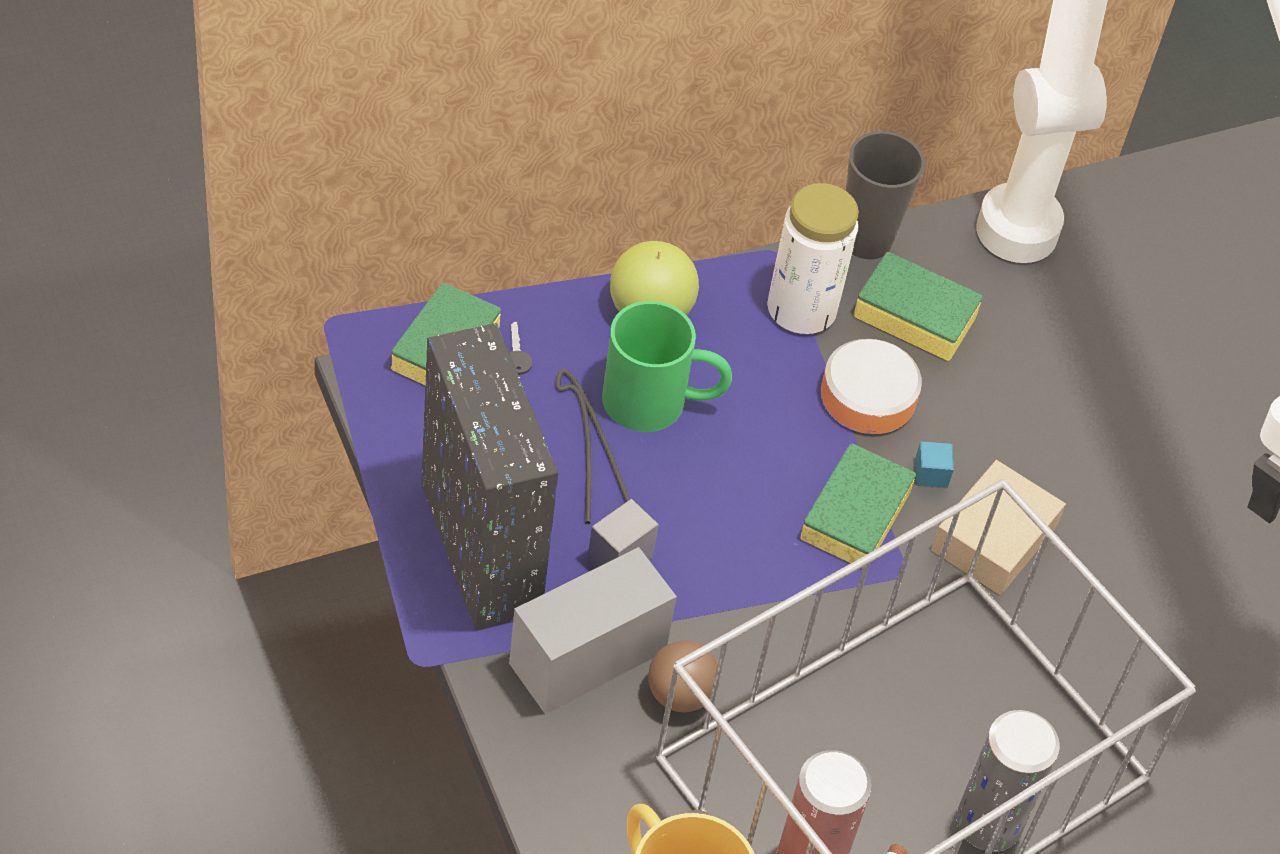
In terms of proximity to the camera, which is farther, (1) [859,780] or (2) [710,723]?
(2) [710,723]

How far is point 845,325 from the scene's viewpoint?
2.248m

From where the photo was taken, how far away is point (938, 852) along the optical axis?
1.774m

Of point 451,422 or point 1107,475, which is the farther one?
point 1107,475

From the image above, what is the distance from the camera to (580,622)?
193.4cm

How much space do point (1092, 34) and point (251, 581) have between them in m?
1.291

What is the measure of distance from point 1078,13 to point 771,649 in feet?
1.959

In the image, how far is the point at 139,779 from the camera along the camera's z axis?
2777 millimetres

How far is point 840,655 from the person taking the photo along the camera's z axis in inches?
79.92

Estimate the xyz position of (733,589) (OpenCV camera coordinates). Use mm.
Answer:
(78, 135, 2064)

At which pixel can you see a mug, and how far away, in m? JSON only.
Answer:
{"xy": [660, 382], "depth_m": 2.100}

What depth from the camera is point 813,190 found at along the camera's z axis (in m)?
2.152

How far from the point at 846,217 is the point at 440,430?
1.365ft

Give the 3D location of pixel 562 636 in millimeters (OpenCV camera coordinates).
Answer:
(-60, 162, 1925)

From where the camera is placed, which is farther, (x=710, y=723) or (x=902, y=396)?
(x=902, y=396)

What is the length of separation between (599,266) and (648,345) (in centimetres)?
58.5

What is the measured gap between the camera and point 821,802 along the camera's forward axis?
70.84 inches

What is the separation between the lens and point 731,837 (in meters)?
1.812
